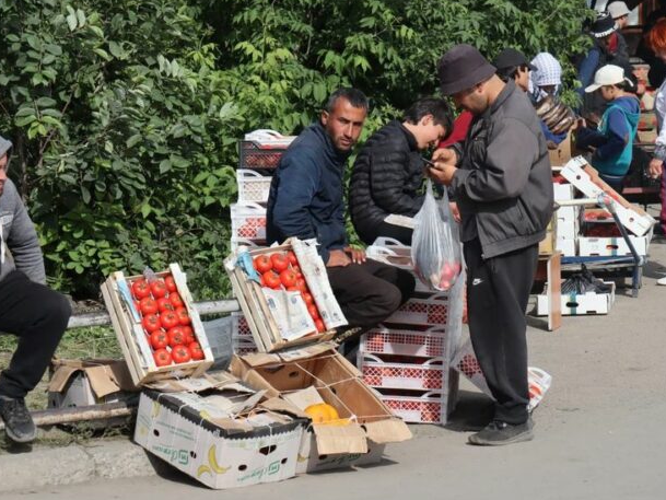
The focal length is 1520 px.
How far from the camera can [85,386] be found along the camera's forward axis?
7.25 meters

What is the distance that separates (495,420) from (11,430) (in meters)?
2.30

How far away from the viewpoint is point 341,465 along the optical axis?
6.95 meters

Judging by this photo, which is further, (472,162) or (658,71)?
(658,71)

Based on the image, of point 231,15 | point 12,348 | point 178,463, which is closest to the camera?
point 178,463

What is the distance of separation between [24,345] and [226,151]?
4.34 meters

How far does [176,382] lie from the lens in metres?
6.96

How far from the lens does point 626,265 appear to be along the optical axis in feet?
34.6

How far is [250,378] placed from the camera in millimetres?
7111

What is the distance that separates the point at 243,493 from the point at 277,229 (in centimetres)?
183

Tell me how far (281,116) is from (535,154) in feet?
13.6

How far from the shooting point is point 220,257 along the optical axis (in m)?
10.5

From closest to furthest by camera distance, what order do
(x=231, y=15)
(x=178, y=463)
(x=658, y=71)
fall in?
(x=178, y=463) < (x=231, y=15) < (x=658, y=71)

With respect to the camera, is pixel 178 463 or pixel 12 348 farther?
pixel 12 348

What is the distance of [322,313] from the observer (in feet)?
24.2

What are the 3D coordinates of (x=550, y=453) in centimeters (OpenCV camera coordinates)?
(102, 96, 710)

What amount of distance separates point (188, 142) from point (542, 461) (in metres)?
3.53

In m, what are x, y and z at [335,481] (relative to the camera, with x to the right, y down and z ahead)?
(0.01, 1.03, 6.73)

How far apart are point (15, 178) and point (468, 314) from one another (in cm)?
332

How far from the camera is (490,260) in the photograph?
724 centimetres

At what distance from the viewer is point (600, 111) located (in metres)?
13.4

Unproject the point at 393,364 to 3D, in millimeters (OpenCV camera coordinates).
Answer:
(309, 590, 7779)
